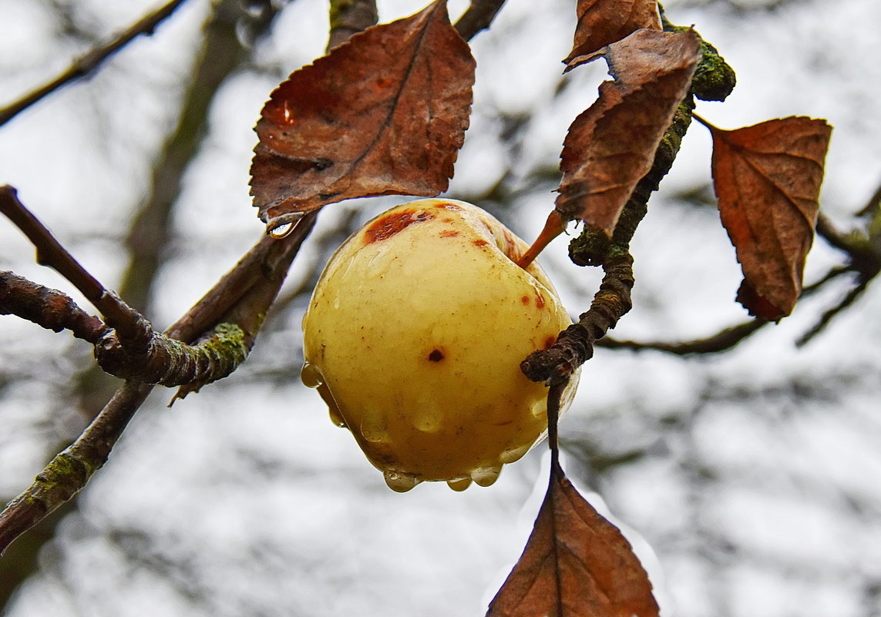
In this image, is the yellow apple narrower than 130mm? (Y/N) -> Y
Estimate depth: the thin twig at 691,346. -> 400mm
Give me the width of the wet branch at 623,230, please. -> 10mm
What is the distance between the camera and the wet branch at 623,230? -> 288mm
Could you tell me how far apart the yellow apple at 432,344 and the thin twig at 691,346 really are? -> 138mm
